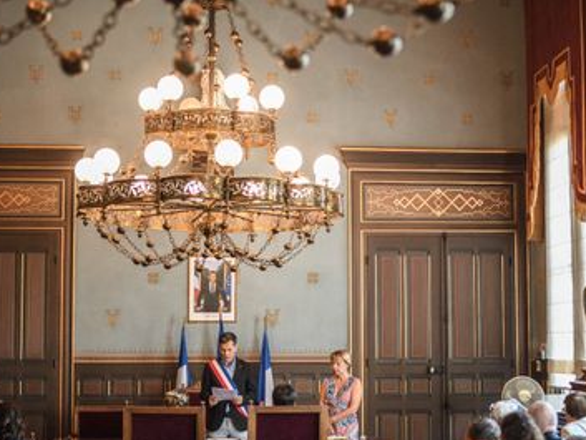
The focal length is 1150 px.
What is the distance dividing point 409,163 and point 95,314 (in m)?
3.76

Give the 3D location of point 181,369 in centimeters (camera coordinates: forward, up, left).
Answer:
(1191, -154, 115)

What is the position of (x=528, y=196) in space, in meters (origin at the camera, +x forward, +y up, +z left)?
(12.34, 0.25, -2.52)

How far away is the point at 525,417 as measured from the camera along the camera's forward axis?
471 cm

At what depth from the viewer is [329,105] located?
1267 centimetres

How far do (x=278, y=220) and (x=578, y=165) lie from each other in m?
3.54

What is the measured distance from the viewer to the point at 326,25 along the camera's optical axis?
351cm

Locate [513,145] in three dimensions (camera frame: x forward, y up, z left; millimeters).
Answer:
(12762, 825, -2438)

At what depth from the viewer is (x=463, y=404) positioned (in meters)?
12.4

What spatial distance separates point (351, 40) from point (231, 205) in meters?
3.42

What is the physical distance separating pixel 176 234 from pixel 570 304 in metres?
4.27

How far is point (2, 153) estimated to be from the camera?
12.4 metres

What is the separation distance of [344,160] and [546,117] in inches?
86.4

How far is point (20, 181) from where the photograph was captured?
40.8ft

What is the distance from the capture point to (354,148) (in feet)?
41.1

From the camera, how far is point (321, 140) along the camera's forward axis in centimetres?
1261

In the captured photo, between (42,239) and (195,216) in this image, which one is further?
(42,239)

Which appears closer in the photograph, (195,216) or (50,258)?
(195,216)

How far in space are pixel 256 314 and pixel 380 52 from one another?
8.98 m

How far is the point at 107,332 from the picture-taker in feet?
40.3

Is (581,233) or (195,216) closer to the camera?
(195,216)
